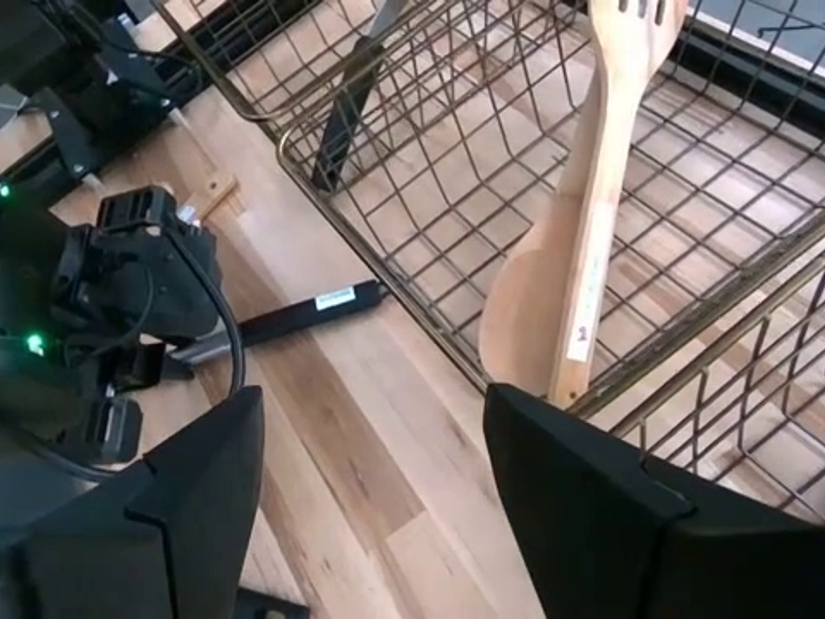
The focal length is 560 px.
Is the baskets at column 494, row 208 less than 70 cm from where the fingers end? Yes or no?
yes
